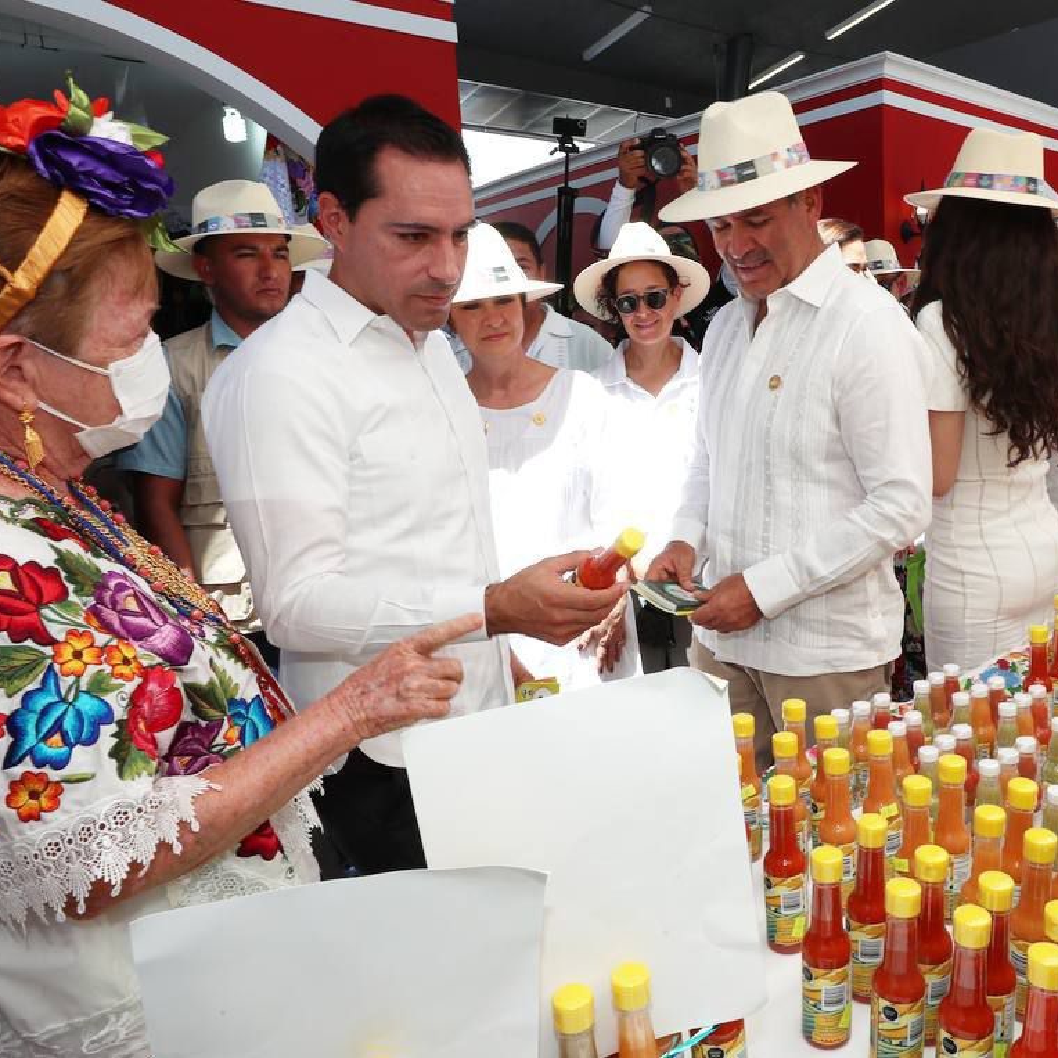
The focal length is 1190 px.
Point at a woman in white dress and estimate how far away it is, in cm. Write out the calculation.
Pixel: (993, 396)
Endpoints: (988, 661), (999, 135)
Apparent size = sqrt((999 - 988)^2 + (661 - 135)^2) = 526 px
Physical size: about 92.3 cm
Depth = focal length * physical size / apparent size = 1190 * 92.3 / 526 = 208.8 cm
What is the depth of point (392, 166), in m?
1.62
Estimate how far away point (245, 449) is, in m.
1.57
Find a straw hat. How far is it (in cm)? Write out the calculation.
Pixel: (748, 159)
Endpoints: (658, 213), (802, 133)
Apparent size = sqrt((802 - 658)^2 + (213 - 133)^2) = 165 px
Physical size: about 27.3 cm
Depth = focal length * physical size / apparent size = 1190 * 27.3 / 165 = 196.9 cm
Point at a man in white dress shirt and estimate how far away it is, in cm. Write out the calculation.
Pixel: (377, 463)
Endpoints: (366, 101), (392, 867)
Apparent size = sqrt((392 - 366)^2 + (867 - 101)^2) = 766 px
Physical size: about 105.6 cm
Depth = focal length * physical size / apparent size = 1190 * 105.6 / 766 = 164.1 cm
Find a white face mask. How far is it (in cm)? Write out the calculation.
Pixel: (130, 393)
Endpoints: (79, 443), (162, 344)
Apparent size = sqrt((162 - 79)^2 + (443 - 344)^2) = 129 px
Physical size: about 13.2 cm
Depth = focal length * physical size / apparent size = 1190 * 13.2 / 129 = 121.8 cm
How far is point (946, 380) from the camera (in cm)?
200.6
